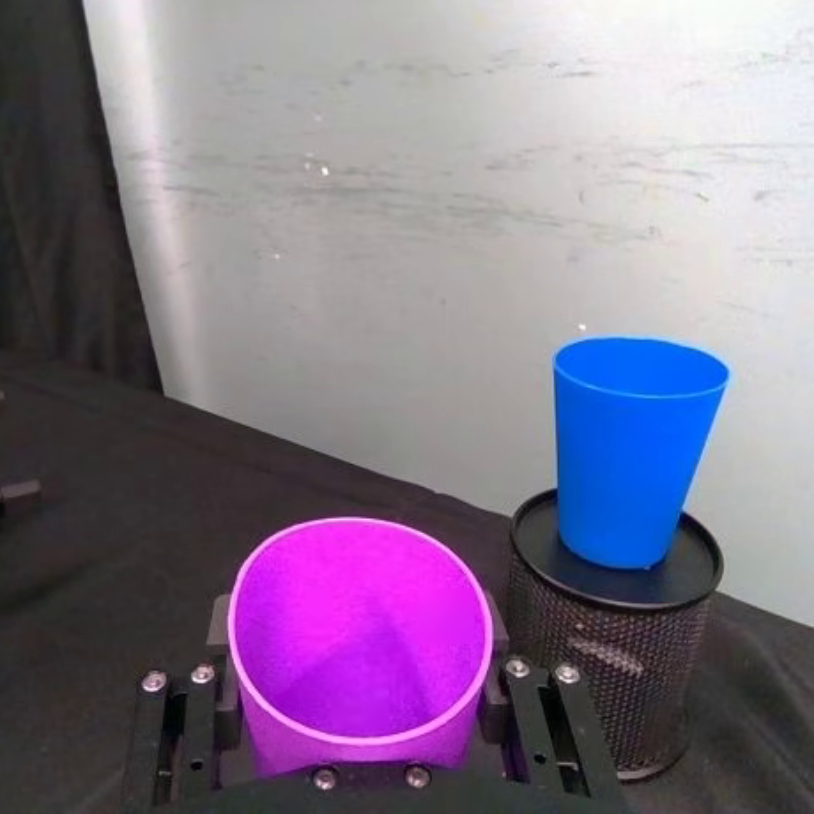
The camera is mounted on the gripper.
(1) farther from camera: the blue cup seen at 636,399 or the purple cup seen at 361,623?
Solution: The blue cup.
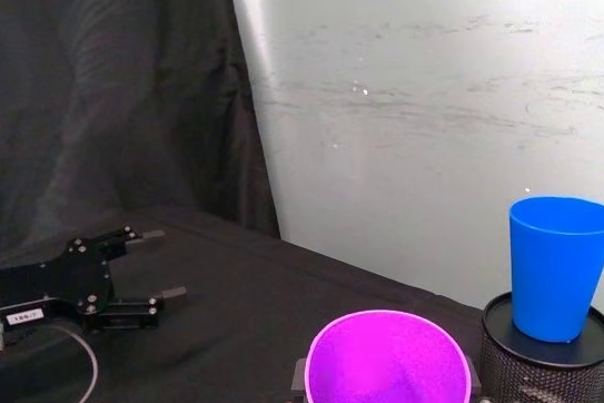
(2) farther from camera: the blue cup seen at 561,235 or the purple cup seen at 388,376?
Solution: The blue cup.
